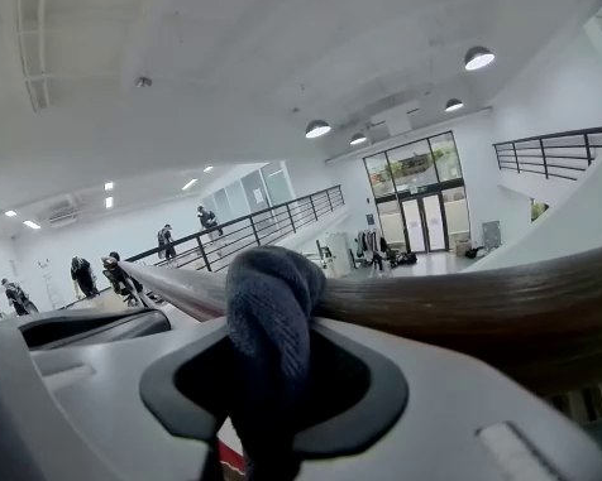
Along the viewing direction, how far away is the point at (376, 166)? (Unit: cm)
707.8 centimeters

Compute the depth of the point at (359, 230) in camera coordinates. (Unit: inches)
319.6 inches

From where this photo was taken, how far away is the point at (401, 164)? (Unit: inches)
259.1 inches

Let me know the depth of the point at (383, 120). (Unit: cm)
463.9 centimeters

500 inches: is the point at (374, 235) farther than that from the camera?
No

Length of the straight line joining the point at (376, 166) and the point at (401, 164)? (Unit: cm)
97.6 centimeters

